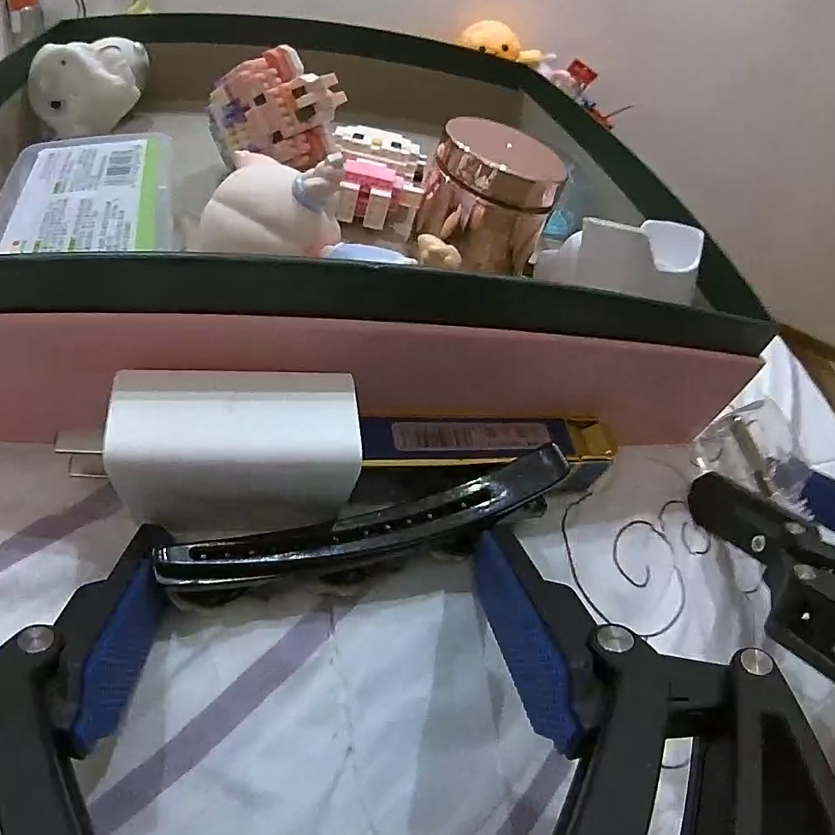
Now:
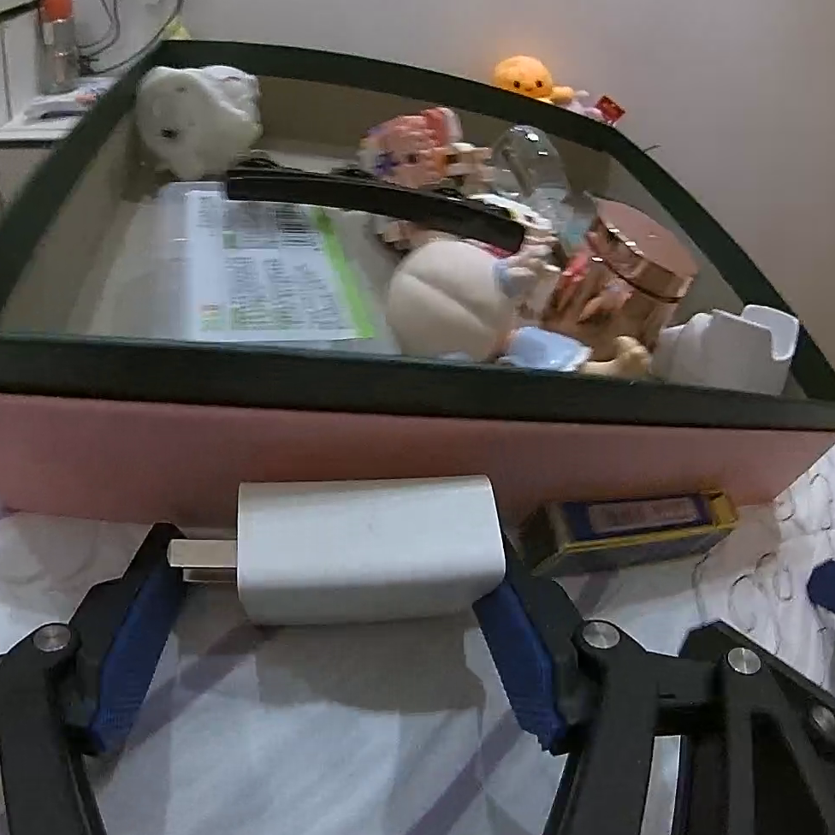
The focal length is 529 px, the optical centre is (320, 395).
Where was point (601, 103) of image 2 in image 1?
[572, 67]
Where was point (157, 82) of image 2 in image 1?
[44, 58]
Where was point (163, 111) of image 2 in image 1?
[49, 84]
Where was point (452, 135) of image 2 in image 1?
[295, 69]
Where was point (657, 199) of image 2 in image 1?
[566, 130]
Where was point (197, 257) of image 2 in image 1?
[24, 202]
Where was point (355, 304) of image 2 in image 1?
[145, 231]
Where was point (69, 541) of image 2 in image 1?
out of view
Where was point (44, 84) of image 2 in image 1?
hidden
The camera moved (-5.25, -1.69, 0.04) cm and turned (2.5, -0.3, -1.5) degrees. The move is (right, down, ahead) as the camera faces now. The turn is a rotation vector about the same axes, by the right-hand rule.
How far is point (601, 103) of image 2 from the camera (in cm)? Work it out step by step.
In image 1: (572, 67)
Lens distortion: too large to triangulate
Depth by eye ≈ 103.6 cm
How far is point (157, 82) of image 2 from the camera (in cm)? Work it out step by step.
In image 1: (44, 58)
Lens distortion: too large to triangulate
Depth by eye ≈ 18.9 cm
